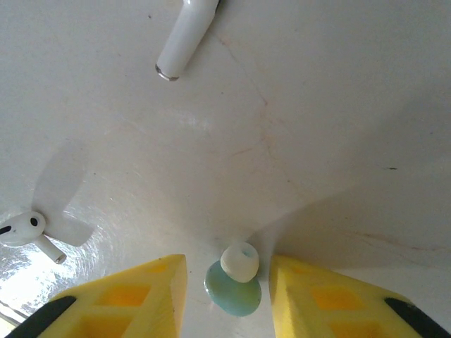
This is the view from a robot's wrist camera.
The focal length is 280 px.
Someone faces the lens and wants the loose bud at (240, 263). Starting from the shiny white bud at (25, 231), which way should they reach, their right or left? left
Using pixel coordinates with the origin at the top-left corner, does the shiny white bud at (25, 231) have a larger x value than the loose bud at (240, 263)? no
